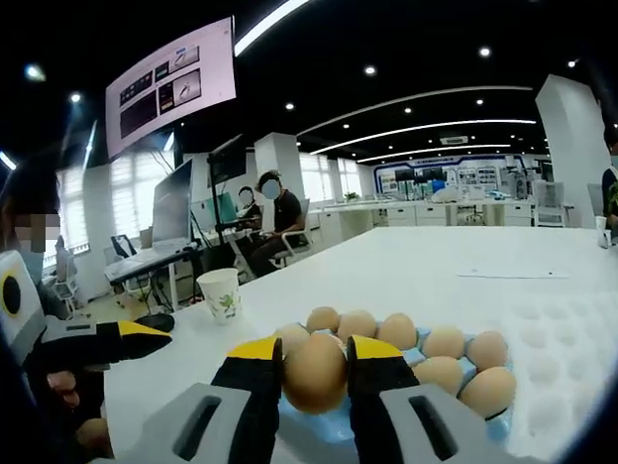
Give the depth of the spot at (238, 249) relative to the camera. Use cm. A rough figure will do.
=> Around 208 centimeters
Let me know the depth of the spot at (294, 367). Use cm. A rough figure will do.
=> Around 9 centimeters
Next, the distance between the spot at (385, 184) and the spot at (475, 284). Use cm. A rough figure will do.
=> Around 608 centimeters
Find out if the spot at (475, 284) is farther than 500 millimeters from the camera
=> No
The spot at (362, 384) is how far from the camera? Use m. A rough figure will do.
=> Around 0.06 meters
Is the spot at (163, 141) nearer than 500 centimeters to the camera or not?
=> Yes
